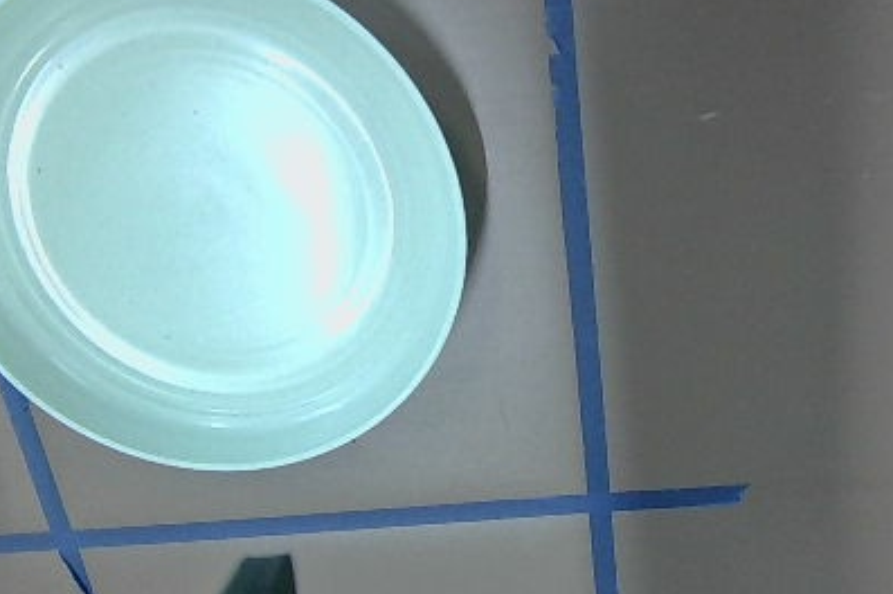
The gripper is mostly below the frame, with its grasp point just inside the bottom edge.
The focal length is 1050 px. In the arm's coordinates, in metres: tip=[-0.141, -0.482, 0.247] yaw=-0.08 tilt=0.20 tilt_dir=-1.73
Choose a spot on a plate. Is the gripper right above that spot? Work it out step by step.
Plate: at (185, 183)
Going straight down, the gripper lands at: (590, 159)
Error right in the picture: about -0.148 m
Error up in the picture: about -0.006 m
Picture right, in the arm's axes = (cos(yaw), sin(yaw)) = (cos(-0.08), sin(-0.08)) = (0.997, -0.080)
Picture up, in the arm's axes = (-sin(yaw), cos(yaw)) = (0.080, 0.997)
Move = error right * picture right + error up * picture up = -0.148 * (0.997, -0.080) + (-0.006) * (0.080, 0.997) = (-0.148, 0.006) m
Target = tip + move = (-0.141, -0.482) + (-0.148, 0.006) = (-0.289, -0.476) m
Distance to move = sqrt((-0.148)^2 + 0.006^2) = 0.148 m
Lined up (within 0.02 m)? 0.148 >= 0.02, so no
